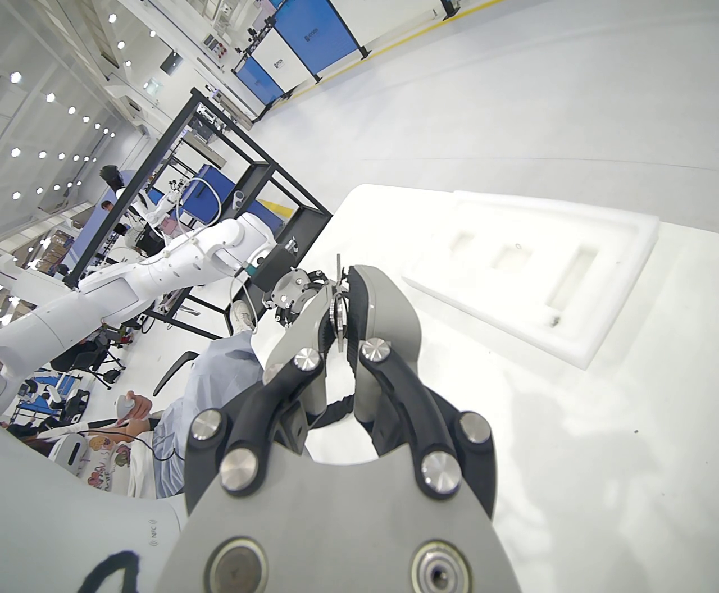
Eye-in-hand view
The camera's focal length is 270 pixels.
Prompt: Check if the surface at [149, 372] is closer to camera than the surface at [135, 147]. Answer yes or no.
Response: Yes.

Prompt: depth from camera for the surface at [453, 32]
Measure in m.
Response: Approximately 2.20 metres.

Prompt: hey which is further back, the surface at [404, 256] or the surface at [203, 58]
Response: The surface at [203, 58].

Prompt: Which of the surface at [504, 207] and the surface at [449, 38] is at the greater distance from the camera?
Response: The surface at [449, 38].

